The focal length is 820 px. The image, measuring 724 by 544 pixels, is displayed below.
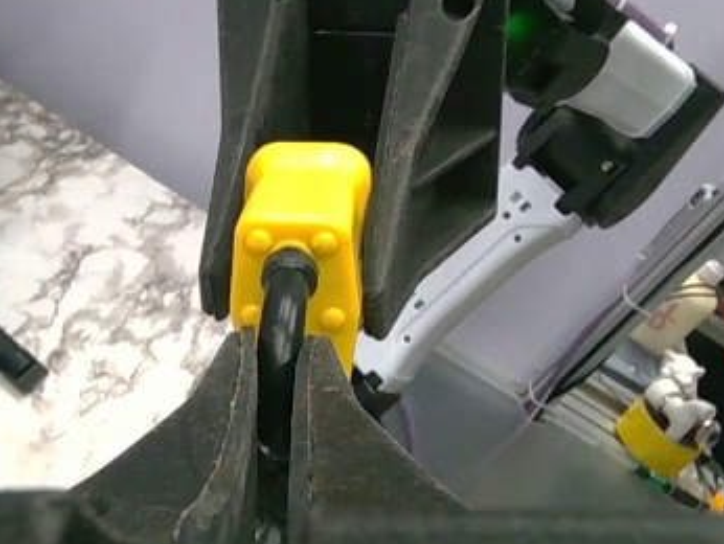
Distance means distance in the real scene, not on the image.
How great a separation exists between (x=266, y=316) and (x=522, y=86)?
9.27 inches

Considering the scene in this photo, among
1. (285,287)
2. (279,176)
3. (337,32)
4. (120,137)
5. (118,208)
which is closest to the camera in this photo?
(285,287)

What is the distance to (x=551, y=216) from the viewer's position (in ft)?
1.92

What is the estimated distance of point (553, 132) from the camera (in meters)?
0.58

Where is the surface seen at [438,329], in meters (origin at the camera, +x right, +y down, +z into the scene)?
(0.056, 0.043, 0.621)

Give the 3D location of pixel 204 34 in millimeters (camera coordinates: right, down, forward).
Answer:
(-169, -252, 857)

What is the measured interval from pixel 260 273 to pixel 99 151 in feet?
2.60

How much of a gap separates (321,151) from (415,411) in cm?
71.7

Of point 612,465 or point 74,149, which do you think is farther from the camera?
point 612,465

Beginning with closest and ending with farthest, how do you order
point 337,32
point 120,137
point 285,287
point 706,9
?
point 285,287, point 337,32, point 706,9, point 120,137

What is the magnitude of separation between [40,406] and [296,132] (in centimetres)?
48.8

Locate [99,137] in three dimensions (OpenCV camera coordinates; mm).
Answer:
(-309, -159, 945)

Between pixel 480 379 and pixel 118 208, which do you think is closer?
pixel 118 208

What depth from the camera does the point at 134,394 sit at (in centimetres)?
69.0

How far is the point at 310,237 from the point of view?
0.523ft

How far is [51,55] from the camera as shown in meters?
0.90

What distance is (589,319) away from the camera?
3.057ft

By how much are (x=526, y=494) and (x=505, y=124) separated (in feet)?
1.32

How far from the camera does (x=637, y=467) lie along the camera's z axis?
100.9 cm

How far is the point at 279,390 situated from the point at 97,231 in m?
0.74

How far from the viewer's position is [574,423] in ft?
3.28

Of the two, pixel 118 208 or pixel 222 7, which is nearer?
pixel 222 7

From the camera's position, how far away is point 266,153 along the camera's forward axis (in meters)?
0.18
